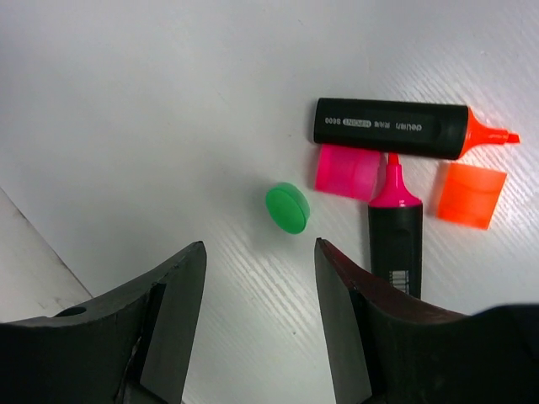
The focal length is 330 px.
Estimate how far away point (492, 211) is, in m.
0.17
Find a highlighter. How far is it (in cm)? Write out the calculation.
Position in the image: (436, 130)
Edge pixels: (314, 124), (517, 136)
Size in the image = sqrt((517 - 314)**2 + (136 - 124)**2) = 203 px
Real size ~ 10.0 cm
Distance = focal length * real size / size in the image = 330 * 10.0 / 203 = 16.3 cm
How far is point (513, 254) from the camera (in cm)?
17.8
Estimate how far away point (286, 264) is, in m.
0.20
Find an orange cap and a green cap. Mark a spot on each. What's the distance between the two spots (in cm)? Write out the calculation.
Orange cap: pixel (472, 188), depth ~ 16.5 cm
Green cap: pixel (287, 205), depth ~ 16.7 cm
Gap across the image ~ 9.3 cm
Depth gap = 16.7 - 16.5 = 0.2 cm
Straight-line distance = sqrt(gap across the image**2 + depth gap**2) = sqrt(9.3**2 + 0.2**2) = 9.3 cm
